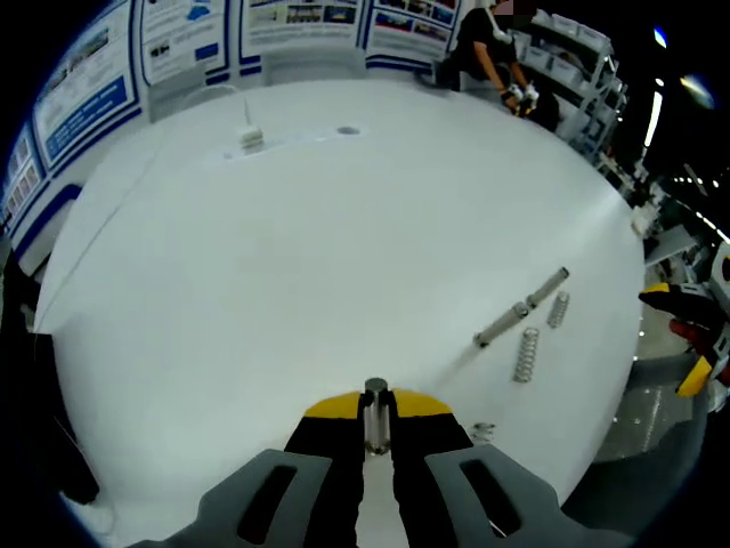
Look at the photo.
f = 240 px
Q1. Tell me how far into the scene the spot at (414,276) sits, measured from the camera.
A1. I'd say 0.215 m.

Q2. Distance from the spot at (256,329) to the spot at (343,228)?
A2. I get 0.128 m.

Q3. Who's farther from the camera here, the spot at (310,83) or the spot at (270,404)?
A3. The farther one is the spot at (310,83).

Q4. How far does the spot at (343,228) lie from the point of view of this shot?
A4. Looks like 0.237 m.

